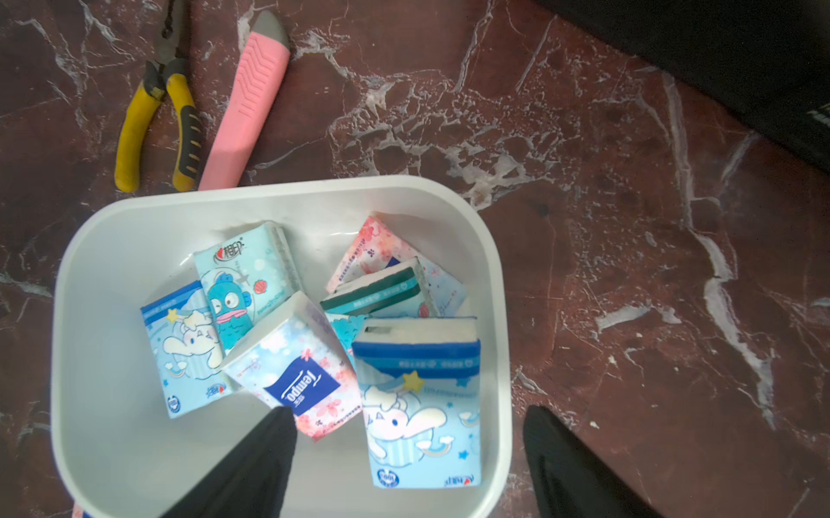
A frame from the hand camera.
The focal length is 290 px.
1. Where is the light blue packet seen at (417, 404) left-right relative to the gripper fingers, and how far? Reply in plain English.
Around 3mm to the right.
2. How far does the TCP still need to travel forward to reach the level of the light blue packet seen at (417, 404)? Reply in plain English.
The light blue packet seen at (417, 404) is 19mm ahead.
